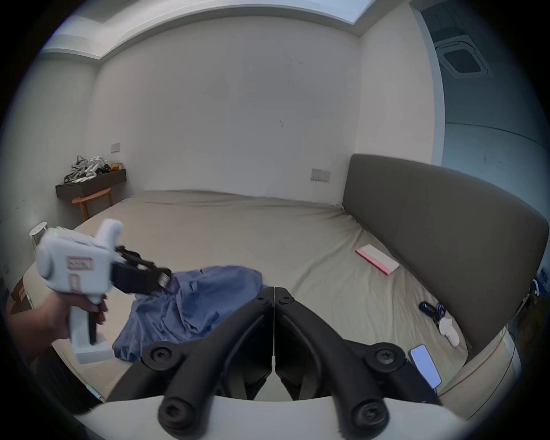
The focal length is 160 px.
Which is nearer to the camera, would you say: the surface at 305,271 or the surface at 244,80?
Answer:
surface at 305,271
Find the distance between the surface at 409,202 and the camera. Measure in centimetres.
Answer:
63.4
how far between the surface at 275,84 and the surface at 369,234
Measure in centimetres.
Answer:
136.9
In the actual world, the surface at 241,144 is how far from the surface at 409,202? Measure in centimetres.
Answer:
124.8
